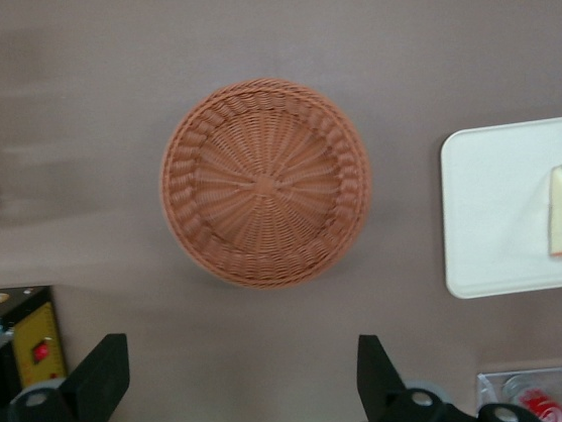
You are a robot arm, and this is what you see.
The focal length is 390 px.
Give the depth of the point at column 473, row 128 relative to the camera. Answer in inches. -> 23.1
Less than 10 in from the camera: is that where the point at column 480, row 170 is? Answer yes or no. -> no
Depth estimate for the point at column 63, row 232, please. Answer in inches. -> 23.9
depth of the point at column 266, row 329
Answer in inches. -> 25.2
